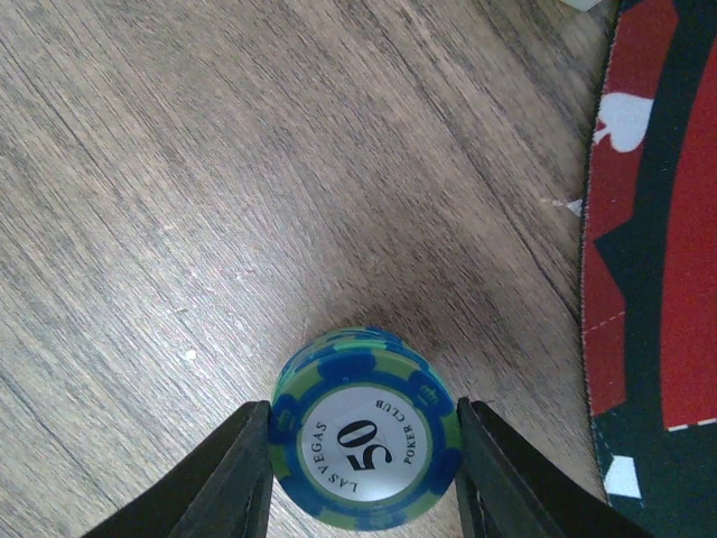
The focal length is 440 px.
depth of point (145, 201)
A. 4 inches
B. 3 inches
C. 2 inches
A
Distance from camera to point (543, 386): does it exceed 9 inches?
A. Yes
B. No
B
At what distance from the camera does point (683, 393) appear?
A. 5 inches
B. 7 inches
A
What's the camera's distance to point (604, 170)?
A. 4 inches
B. 18 inches
C. 9 inches
D. 2 inches
A
